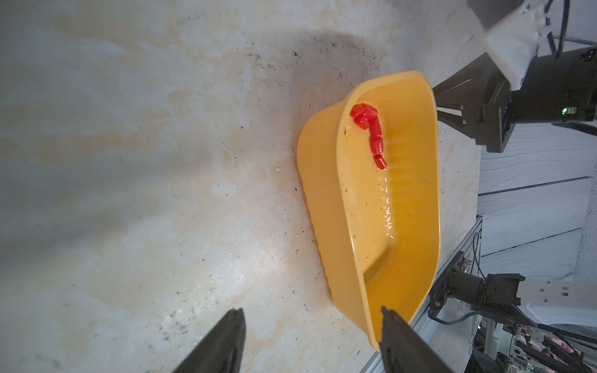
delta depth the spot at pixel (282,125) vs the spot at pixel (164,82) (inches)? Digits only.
2.1

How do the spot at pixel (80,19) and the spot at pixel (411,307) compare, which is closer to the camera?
spot at pixel (80,19)

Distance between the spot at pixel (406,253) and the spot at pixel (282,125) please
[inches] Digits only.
9.2

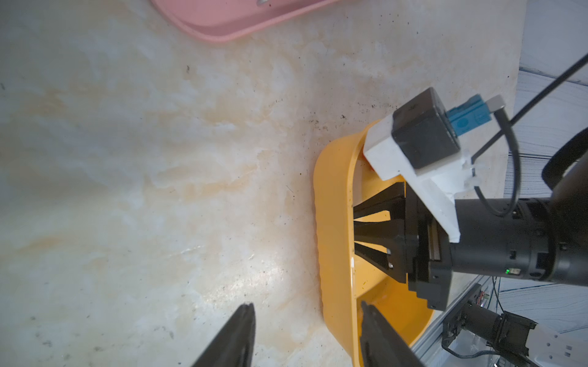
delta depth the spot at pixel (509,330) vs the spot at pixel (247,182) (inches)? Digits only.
9.6

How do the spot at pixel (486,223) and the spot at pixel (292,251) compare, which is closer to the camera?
spot at pixel (486,223)

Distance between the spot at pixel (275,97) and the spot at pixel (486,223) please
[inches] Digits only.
7.2

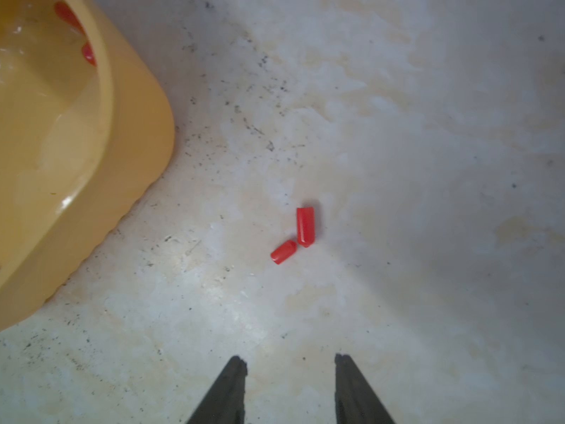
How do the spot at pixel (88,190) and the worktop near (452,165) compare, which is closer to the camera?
spot at pixel (88,190)

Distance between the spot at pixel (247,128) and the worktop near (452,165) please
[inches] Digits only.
5.2

